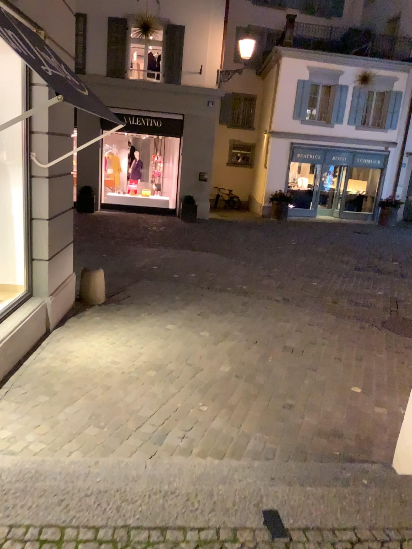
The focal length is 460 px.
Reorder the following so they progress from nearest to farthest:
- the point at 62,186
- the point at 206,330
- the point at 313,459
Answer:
the point at 313,459
the point at 62,186
the point at 206,330

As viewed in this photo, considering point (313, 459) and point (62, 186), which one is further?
point (62, 186)

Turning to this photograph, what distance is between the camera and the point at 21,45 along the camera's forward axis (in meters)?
2.61

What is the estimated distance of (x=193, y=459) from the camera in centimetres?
256

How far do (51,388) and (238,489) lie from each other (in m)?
1.93

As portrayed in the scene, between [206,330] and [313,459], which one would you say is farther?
[206,330]

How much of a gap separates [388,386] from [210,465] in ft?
7.69

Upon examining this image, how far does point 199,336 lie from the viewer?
15.8ft

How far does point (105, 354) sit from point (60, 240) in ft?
4.33

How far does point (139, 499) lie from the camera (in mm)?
1896

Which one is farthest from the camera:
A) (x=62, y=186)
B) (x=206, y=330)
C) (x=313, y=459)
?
(x=206, y=330)

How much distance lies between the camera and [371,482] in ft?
7.08

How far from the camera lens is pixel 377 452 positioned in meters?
2.95

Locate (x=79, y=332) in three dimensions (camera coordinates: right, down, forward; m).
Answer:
(-1.29, 0.66, 4.67)

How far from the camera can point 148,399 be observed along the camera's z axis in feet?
11.4

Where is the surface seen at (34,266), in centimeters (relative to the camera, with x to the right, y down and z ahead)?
(-166, -2, 443)

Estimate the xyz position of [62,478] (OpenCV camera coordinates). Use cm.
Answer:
(-62, 91, 197)

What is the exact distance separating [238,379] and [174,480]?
1873 millimetres

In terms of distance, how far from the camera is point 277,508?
1.91 metres

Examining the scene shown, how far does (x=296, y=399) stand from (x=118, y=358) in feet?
5.28

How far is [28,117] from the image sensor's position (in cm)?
419

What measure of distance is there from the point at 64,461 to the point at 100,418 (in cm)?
83
